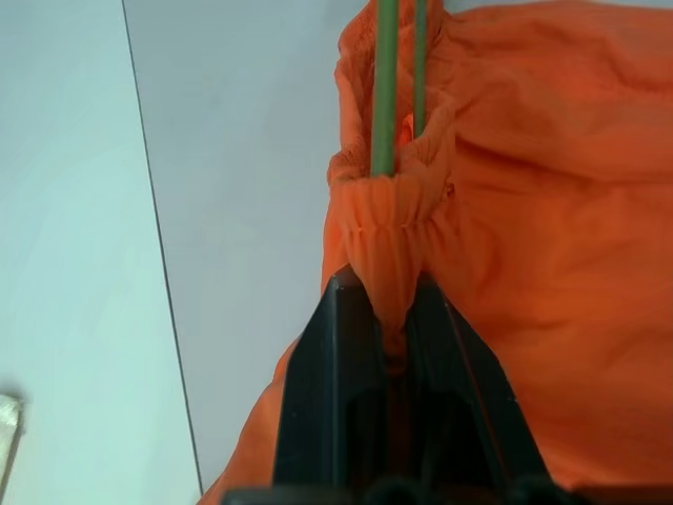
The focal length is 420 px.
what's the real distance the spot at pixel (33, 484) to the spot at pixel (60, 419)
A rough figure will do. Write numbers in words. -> Fifty-one millimetres
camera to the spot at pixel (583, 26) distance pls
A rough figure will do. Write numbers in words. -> One hundred eighty-three millimetres
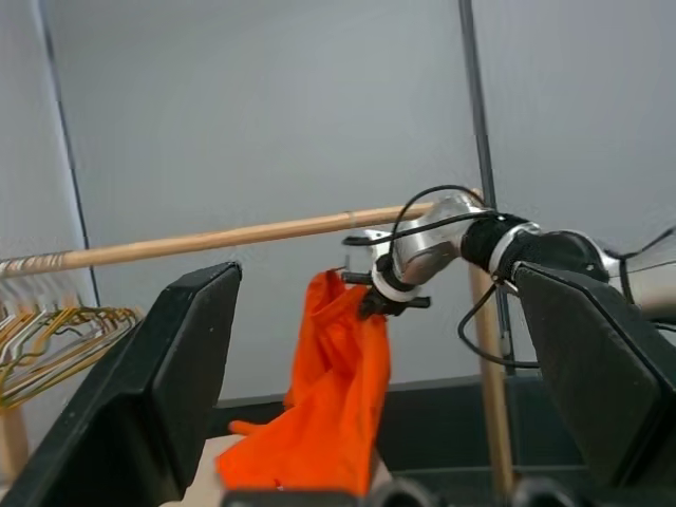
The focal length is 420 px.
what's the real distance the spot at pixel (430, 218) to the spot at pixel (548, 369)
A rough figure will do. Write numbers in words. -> Three hundred ninety-eight millimetres
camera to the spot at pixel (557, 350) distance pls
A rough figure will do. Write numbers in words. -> Eighty-eight millimetres
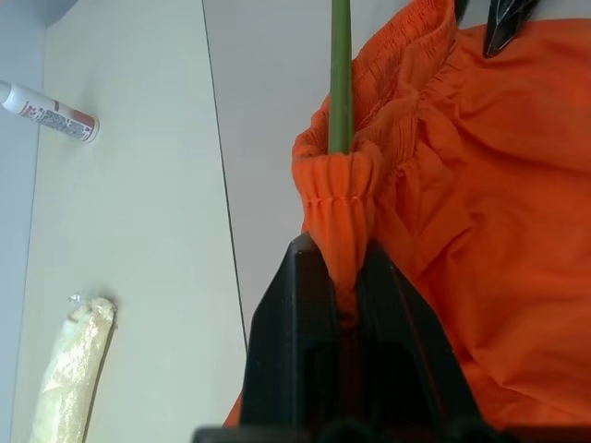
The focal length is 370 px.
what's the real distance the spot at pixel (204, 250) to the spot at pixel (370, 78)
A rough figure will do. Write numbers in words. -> Two hundred forty-seven millimetres
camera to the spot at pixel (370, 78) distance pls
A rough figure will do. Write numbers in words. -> One hundred thirty-four millimetres
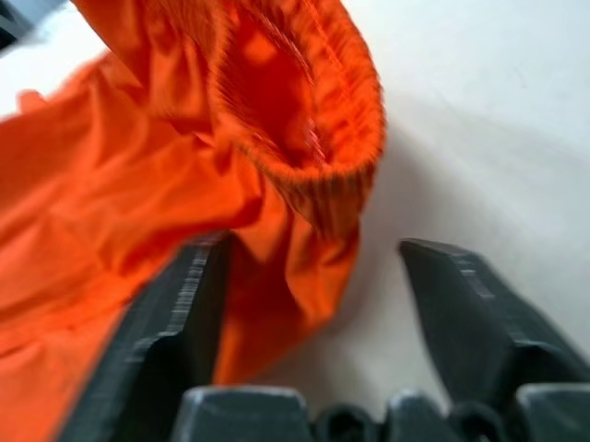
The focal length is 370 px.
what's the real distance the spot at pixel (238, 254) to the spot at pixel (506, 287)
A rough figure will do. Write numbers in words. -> Sixty-four millimetres
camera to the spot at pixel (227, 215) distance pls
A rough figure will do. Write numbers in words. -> One hundred twenty-seven millimetres
